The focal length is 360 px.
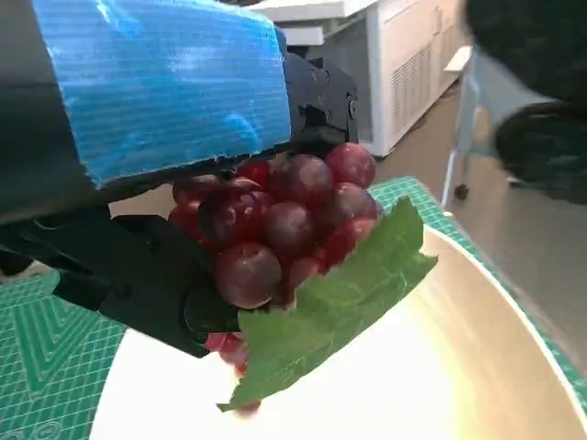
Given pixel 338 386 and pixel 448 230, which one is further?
pixel 448 230

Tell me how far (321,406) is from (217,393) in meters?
0.070

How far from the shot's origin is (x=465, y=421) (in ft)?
0.674

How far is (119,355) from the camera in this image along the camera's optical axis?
8.16 inches

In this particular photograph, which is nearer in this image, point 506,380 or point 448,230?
point 506,380

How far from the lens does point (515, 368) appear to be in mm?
205

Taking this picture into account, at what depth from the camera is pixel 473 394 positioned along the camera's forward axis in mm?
216

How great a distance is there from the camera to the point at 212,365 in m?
0.253

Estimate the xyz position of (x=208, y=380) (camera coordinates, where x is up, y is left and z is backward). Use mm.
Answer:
(-109, 57, -246)

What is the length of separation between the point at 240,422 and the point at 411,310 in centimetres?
14.3

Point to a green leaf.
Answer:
(340,303)

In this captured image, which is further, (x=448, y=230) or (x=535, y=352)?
(x=448, y=230)

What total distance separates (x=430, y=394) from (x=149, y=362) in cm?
17.6

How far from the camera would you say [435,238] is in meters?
0.255

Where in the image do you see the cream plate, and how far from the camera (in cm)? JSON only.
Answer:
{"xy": [459, 368], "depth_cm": 23.1}

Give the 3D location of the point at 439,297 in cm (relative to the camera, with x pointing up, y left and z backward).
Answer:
(-5.4, -10.6, -25.9)

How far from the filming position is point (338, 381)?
239 millimetres

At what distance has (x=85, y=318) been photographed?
0.331 meters

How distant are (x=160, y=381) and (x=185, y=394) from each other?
0.020 metres
